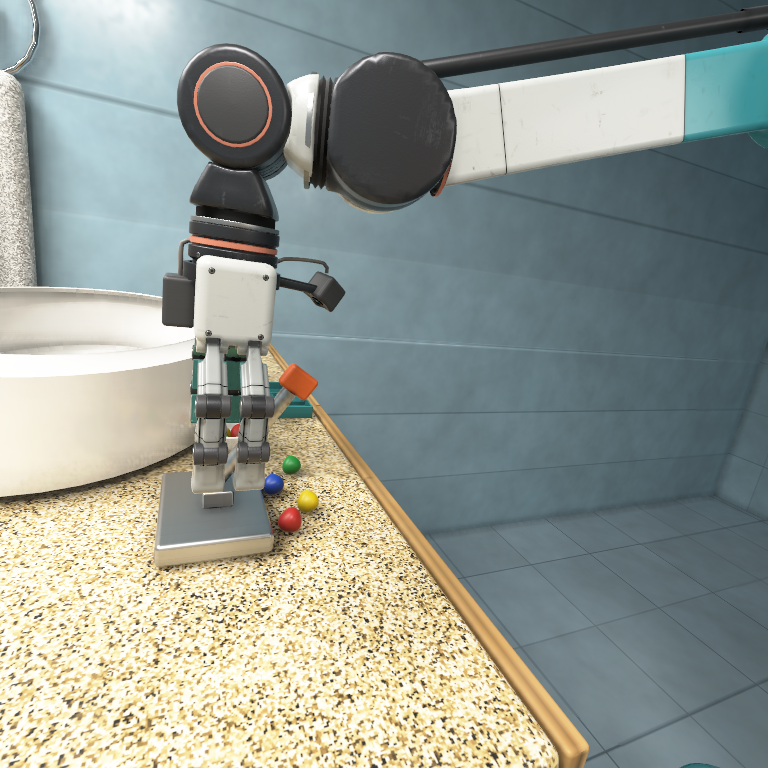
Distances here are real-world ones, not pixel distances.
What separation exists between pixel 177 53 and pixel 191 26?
8.1cm

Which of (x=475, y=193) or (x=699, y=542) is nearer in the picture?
(x=475, y=193)

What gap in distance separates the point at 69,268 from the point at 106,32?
2.014 feet

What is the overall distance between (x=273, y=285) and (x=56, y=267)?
4.197 feet

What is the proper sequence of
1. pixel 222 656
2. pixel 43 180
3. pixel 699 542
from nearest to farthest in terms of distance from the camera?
pixel 222 656 < pixel 43 180 < pixel 699 542

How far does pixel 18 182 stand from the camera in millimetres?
1112

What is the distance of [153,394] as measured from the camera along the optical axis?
512mm

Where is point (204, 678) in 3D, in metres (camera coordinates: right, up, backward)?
(-0.117, -0.191, -0.290)

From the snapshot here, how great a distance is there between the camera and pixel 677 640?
1.626 meters

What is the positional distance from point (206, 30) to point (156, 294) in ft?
2.428

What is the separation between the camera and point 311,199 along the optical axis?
57.33 inches

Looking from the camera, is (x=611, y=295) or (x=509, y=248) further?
(x=611, y=295)

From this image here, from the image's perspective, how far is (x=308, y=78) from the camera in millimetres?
286

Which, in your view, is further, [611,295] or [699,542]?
[699,542]

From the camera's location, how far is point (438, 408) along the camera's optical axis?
6.200ft

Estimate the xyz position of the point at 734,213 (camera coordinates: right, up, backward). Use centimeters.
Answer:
(176.6, 85.9, -225.0)

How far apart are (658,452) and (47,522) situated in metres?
2.888

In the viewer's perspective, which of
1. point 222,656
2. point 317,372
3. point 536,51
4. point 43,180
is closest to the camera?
point 222,656

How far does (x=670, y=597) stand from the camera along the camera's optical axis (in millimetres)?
1859

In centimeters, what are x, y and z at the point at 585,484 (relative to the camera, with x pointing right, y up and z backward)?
(108.6, -54.2, -240.7)

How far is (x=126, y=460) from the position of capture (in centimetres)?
50.1

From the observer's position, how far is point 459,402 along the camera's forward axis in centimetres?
192.4

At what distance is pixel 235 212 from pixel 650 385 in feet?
8.453
